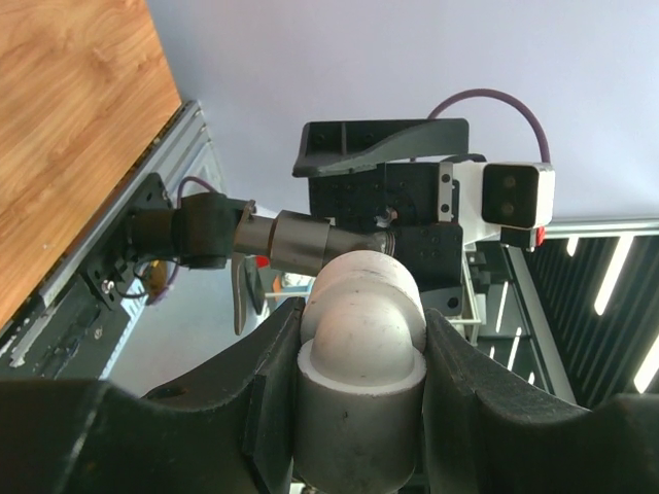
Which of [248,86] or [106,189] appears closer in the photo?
[106,189]

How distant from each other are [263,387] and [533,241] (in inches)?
10.03

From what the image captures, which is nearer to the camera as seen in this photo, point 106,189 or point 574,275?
point 106,189

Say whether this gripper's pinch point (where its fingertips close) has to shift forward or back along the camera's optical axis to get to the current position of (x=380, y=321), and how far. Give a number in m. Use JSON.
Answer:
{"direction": "back", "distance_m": 0.042}

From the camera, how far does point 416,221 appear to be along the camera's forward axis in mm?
304

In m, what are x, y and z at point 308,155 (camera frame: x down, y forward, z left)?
(-0.049, 0.242, 0.011)

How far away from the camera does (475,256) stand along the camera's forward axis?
4863 millimetres

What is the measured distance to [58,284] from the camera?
0.449 metres

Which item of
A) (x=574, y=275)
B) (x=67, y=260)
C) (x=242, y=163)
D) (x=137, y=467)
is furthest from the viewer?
(x=574, y=275)

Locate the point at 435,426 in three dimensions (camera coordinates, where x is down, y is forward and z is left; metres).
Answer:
(0.041, 0.099, -0.024)

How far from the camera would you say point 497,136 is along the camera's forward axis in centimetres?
75.8

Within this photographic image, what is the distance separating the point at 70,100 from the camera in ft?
1.555

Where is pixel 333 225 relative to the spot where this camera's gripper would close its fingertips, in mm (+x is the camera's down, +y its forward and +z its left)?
(-34, 152, 8)

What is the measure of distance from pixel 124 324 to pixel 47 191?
18.0 cm

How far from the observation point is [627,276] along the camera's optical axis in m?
3.208

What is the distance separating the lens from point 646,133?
0.723 m

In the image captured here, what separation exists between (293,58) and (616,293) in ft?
11.813

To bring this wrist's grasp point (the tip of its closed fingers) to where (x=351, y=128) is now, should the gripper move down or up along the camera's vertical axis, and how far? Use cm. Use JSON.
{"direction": "up", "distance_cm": 9.2}

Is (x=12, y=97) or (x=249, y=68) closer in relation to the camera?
(x=12, y=97)

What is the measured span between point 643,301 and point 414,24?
328.6 centimetres

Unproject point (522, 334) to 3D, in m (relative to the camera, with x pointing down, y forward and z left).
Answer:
(0.903, 4.395, -1.984)

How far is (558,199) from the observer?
82.8 cm

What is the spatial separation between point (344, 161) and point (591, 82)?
66.0cm

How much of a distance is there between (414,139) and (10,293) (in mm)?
361

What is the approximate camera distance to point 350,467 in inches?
4.04

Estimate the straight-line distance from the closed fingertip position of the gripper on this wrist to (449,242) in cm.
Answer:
16.0

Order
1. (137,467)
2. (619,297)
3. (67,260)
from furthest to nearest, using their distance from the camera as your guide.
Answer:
1. (619,297)
2. (67,260)
3. (137,467)
